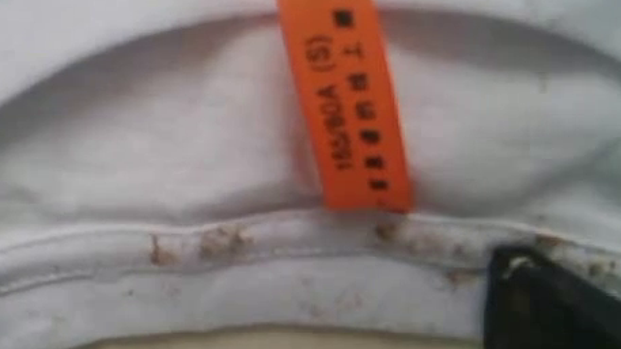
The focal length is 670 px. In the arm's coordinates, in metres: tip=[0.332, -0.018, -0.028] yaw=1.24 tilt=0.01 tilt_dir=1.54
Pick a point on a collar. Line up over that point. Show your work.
Collar: at (200, 268)
Going straight down, the gripper lands at: (232, 308)
Offset right in the picture ≈ -0.005 m
Offset up in the picture ≈ 0.010 m
Picture right, in the arm's axes = (cos(yaw), sin(yaw)) = (cos(1.24), sin(1.24)) = (0.325, 0.946)
Picture up, in the arm's axes = (-sin(yaw), cos(yaw)) = (-0.946, 0.325)
Move = offset right · picture right + offset up · picture up = -0.005 · (0.325, 0.946) + 0.010 · (-0.946, 0.325) = (-0.011, -0.001) m
Goal = tip + move = (0.332, -0.018) + (-0.011, -0.001) = (0.321, -0.019) m
Length of the move = √((-0.011)² + (-0.001)²) = 0.011 m
Lined up to begin with (within 0.02 m)? 0.011 < 0.02, so yes
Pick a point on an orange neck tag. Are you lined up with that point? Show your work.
Orange neck tag: at (341, 78)
Going straight down, the gripper lands at: (232, 308)
Offset right in the picture ≈ 0.015 m
Offset up in the picture ≈ 0.046 m
Picture right, in the arm's axes = (cos(yaw), sin(yaw)) = (cos(1.24), sin(1.24)) = (0.325, 0.946)
Picture up, in the arm's axes = (-sin(yaw), cos(yaw)) = (-0.946, 0.325)
Move = offset right · picture right + offset up · picture up = 0.015 · (0.325, 0.946) + 0.046 · (-0.946, 0.325) = (-0.039, 0.029) m
Goal = tip + move = (0.332, -0.018) + (-0.039, 0.029) = (0.293, 0.011) m
Length of the move = √((-0.039)² + 0.029²) = 0.049 m
Lined up (within 0.02 m)? 0.049 ≥ 0.02, so no
